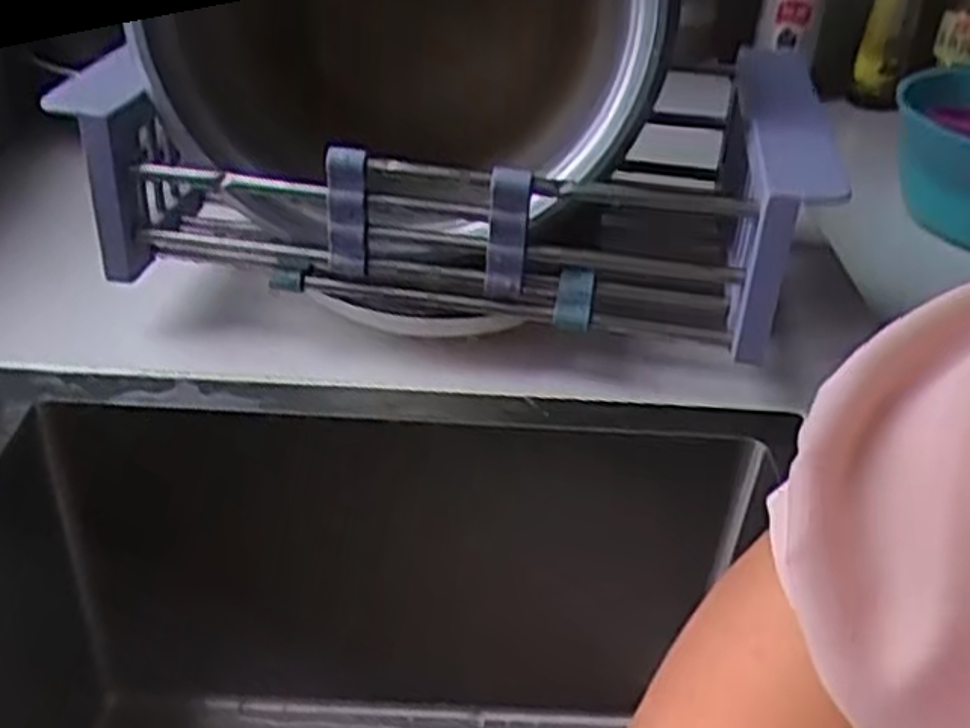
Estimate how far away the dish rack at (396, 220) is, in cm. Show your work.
Endpoints: (88, 183), (850, 194)
Physical span ≈ 39.1 cm
Span in the image = sqrt((850 - 88)^2 + (194 - 183)^2) = 762 px
Focal length ≈ 1000 px
Depth = focal length * physical span / span in the image = 1000 * 39.1 / 762 = 51.3 cm
